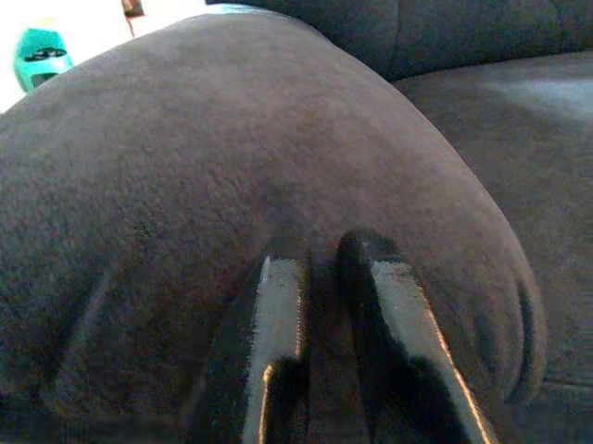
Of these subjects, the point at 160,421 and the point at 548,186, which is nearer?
the point at 160,421

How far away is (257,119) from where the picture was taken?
127 mm

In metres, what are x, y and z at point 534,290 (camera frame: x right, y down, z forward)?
(0.086, 0.026, 0.135)

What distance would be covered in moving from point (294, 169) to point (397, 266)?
0.05 meters

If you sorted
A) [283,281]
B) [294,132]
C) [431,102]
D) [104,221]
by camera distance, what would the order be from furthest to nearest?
[431,102], [294,132], [104,221], [283,281]

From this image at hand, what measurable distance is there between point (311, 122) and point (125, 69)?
8.9 centimetres

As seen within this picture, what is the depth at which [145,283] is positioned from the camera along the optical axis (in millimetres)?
95

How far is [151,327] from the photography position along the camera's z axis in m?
0.10

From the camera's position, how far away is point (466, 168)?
0.17 m

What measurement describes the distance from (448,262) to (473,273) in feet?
0.03

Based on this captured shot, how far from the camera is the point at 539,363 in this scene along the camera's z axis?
0.440 feet

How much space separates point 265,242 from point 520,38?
2.131ft

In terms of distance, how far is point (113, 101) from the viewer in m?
0.13

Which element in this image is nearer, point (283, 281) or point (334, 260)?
point (283, 281)

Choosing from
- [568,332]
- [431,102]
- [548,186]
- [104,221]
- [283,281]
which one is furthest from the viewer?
[431,102]

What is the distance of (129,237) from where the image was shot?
0.10 meters

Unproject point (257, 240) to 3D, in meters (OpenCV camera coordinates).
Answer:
(-0.012, 0.005, 0.101)

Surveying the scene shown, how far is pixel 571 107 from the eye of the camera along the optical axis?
0.37 m

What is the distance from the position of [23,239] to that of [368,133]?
114 mm

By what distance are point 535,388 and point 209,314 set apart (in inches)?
4.88

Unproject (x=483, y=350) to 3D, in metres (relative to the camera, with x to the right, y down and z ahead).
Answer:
(0.058, 0.041, 0.117)

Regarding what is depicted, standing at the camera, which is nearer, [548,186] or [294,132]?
[294,132]

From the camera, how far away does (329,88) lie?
0.17 m
